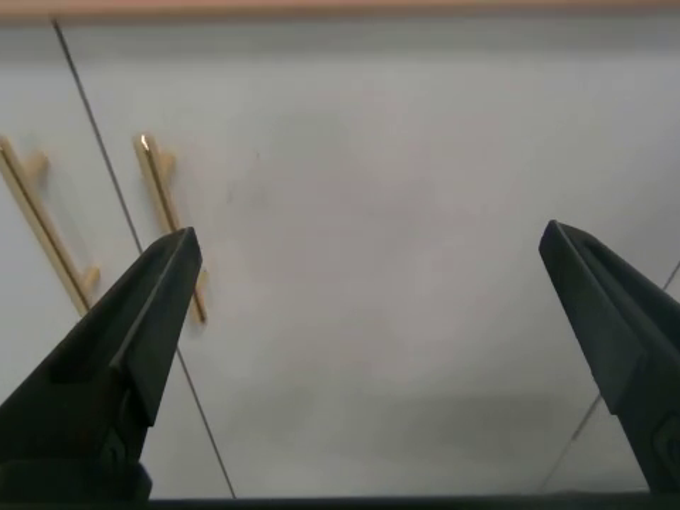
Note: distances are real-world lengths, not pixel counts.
The segment joining pixel (305, 336) and pixel (554, 67) has a length of 24.7 centimetres.
The vector from pixel (653, 26) to pixel (449, 121) has a length of 10.1 centimetres.
Pixel (316, 122) has a depth from the camera of 24.1 centimetres.
